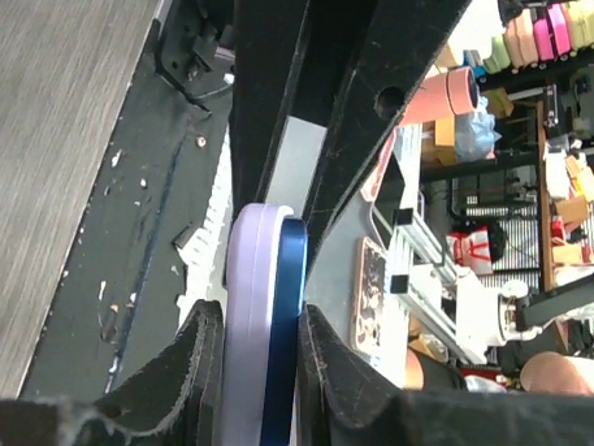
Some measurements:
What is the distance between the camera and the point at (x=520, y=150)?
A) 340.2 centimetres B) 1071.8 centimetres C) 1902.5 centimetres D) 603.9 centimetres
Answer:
A
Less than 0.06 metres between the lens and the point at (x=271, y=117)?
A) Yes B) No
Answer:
B
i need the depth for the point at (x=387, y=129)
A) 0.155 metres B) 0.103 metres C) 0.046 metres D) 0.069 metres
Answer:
A
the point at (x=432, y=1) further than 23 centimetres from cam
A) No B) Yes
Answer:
A
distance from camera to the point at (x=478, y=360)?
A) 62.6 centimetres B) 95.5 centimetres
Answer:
B
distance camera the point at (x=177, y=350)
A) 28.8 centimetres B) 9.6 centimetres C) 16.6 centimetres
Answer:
B
